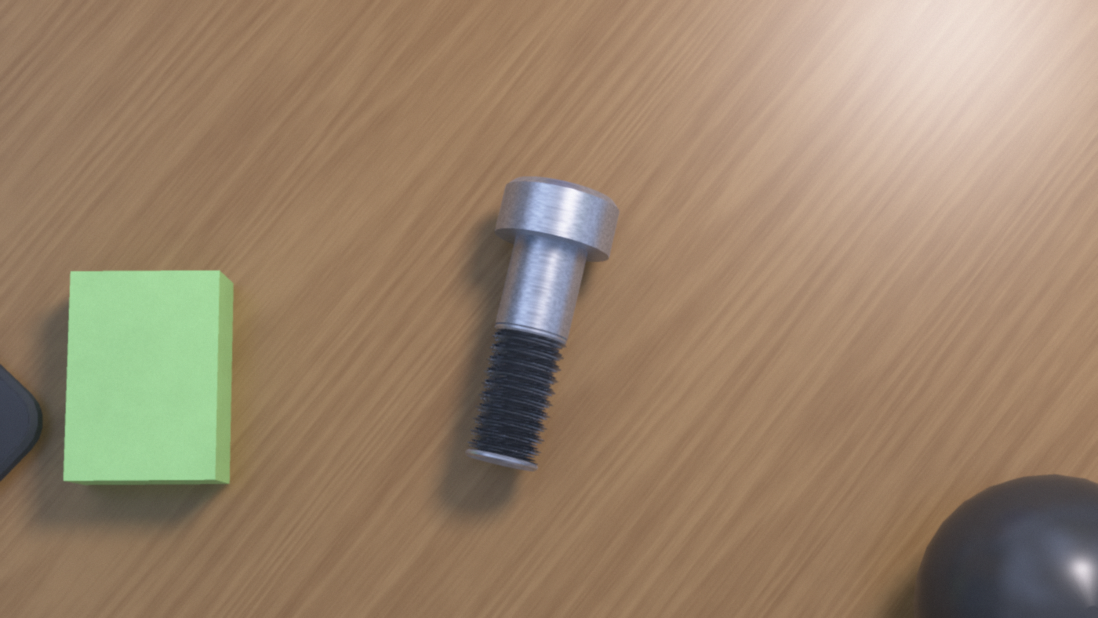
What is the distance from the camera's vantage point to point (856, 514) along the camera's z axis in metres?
0.47

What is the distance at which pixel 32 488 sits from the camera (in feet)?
1.55

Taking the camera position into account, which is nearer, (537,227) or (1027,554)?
(1027,554)

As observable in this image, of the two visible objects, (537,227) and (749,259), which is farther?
(749,259)

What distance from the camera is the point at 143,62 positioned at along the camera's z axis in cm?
49.0

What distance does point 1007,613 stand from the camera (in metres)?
0.41

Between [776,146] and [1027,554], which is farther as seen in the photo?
[776,146]

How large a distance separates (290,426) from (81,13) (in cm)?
13.0

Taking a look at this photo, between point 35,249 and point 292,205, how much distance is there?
7.1 cm

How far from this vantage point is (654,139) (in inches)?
19.19

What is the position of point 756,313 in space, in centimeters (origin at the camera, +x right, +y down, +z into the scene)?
(5.6, 0.1, 48.0)

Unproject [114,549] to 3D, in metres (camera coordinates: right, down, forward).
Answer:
(-0.116, 0.064, 0.471)

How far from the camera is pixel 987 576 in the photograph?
41.3 centimetres

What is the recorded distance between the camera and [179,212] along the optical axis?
484 millimetres

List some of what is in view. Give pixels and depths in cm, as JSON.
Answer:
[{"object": "block", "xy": [149, 378], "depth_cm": 45.6}]

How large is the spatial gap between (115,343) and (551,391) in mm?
113

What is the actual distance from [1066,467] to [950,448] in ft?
0.10

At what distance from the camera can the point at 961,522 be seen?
0.43m
